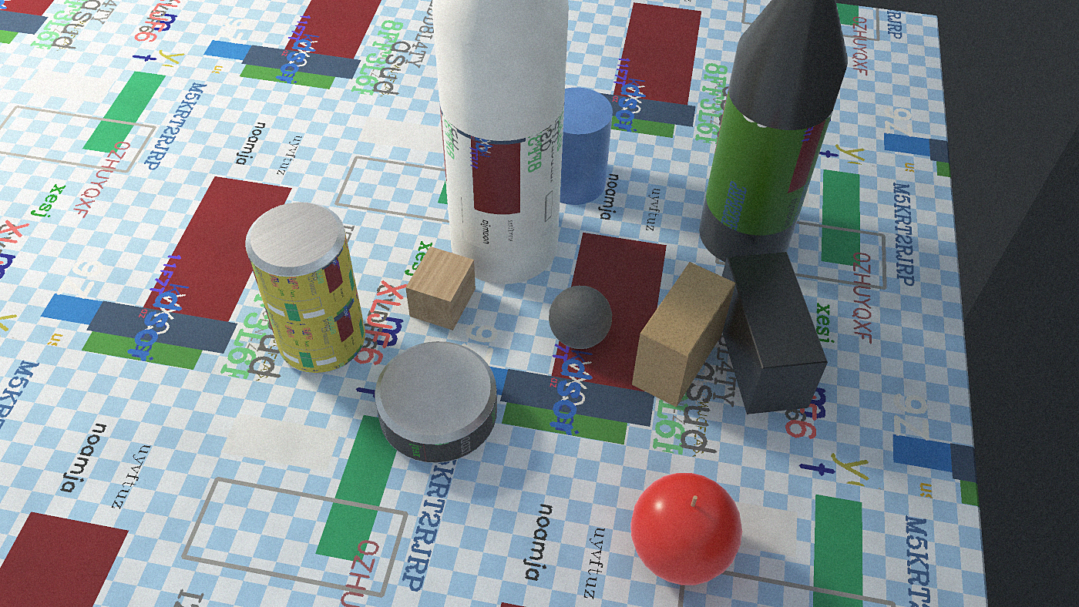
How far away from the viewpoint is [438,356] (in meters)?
0.72

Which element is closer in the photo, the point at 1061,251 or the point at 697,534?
the point at 697,534

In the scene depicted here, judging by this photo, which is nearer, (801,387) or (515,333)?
(801,387)

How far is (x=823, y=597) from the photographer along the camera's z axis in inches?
25.60

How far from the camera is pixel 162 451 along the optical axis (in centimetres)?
70.7

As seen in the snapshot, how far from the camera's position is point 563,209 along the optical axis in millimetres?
856

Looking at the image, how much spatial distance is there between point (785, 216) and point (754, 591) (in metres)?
0.29

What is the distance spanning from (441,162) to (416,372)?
24.8cm

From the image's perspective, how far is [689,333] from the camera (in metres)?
0.70

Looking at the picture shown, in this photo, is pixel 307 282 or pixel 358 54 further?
pixel 358 54

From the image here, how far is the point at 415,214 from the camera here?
2.788 feet

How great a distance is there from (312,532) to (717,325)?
1.048ft

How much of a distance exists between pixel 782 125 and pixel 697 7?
380mm

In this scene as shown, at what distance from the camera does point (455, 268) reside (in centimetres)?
76.7

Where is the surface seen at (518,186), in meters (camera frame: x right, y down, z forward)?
(-0.015, -0.084, 0.719)

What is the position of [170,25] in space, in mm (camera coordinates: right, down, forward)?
(-367, -276, 1000)

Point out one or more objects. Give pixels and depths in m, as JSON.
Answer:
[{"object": "cylinder", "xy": [584, 145], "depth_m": 0.806}, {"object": "can", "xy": [307, 286], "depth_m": 0.666}]

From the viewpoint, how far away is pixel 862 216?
2.813 ft
